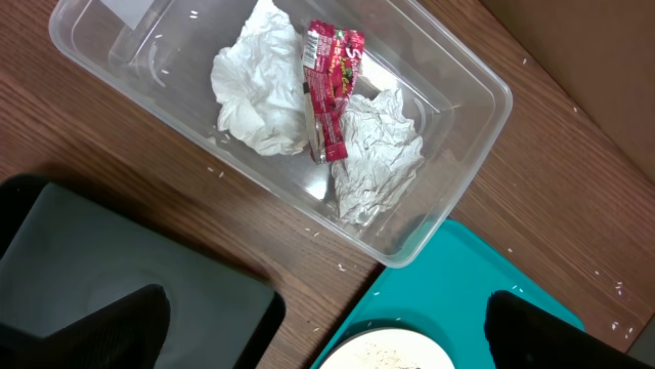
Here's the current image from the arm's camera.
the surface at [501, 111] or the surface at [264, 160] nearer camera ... The surface at [501, 111]
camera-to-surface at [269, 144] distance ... 0.32 meters
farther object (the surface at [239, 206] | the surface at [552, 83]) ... The surface at [552, 83]
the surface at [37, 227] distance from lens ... 0.31 meters
